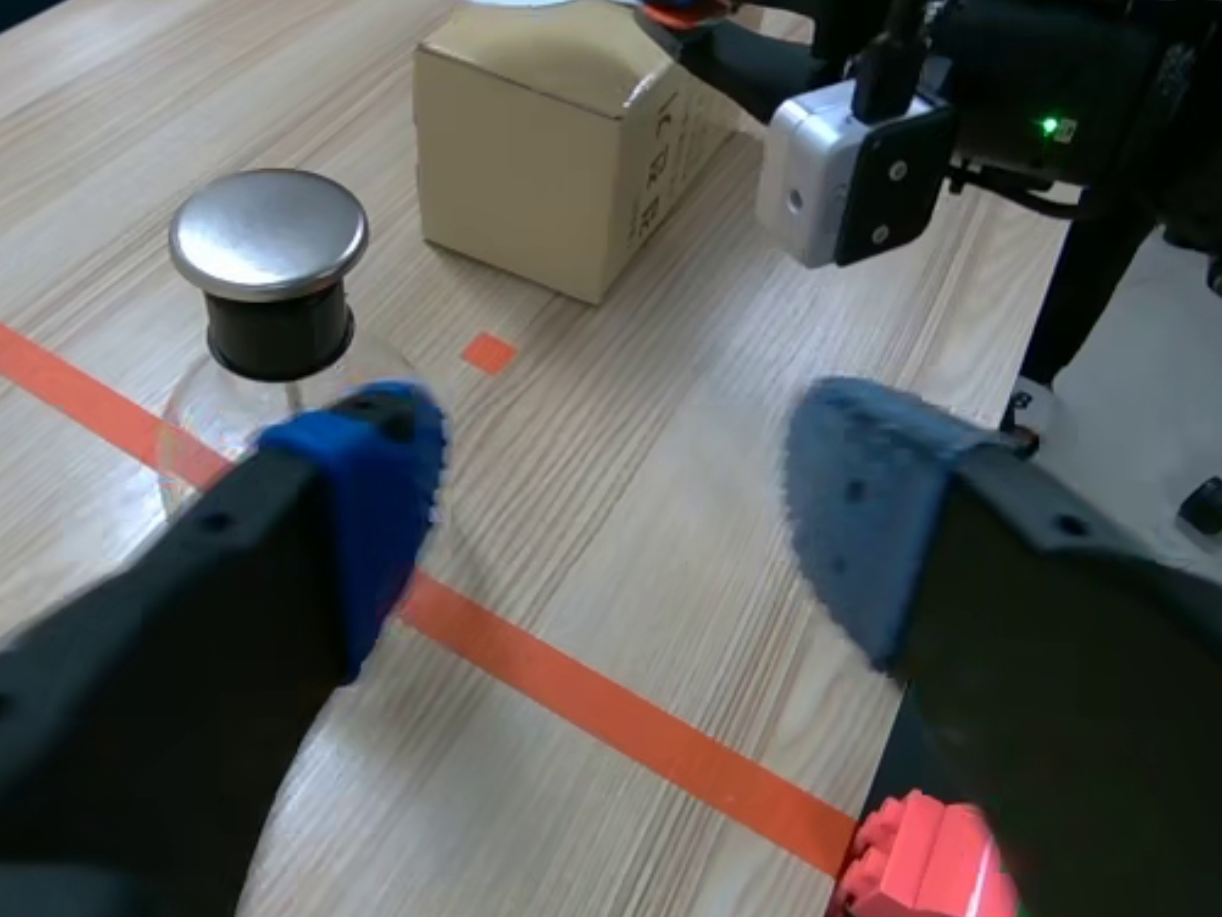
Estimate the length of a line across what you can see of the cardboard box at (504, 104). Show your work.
True span ≈ 13.8 cm
Opposite edges: (424, 39), (655, 227)
Apparent span = sqrt((655 - 424)^2 + (227 - 39)^2) = 298 px
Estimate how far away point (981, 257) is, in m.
0.48
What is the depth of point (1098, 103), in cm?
26.2
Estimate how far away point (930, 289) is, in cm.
46.4
